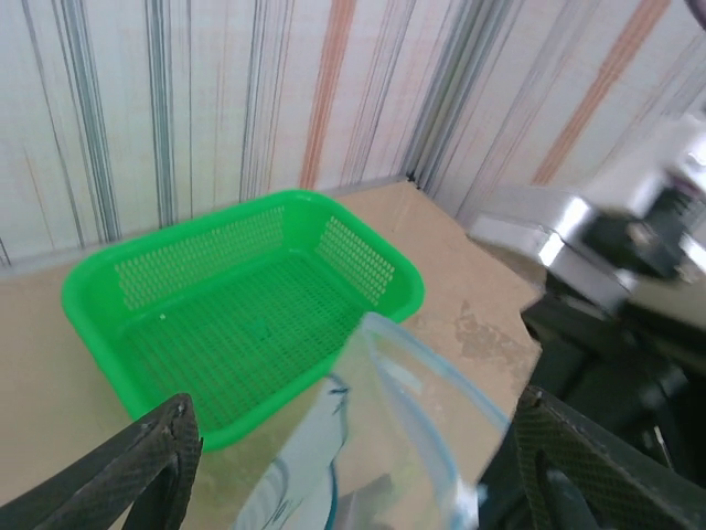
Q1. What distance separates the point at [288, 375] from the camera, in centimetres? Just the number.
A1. 52.4

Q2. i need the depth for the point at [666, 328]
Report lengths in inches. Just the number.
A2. 5.6

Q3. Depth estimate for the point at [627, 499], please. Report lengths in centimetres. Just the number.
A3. 6.1

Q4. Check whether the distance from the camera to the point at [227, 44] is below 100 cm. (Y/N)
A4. Y

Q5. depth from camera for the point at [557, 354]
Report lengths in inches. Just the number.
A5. 6.4

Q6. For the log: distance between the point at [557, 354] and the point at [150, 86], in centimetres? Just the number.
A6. 55.4

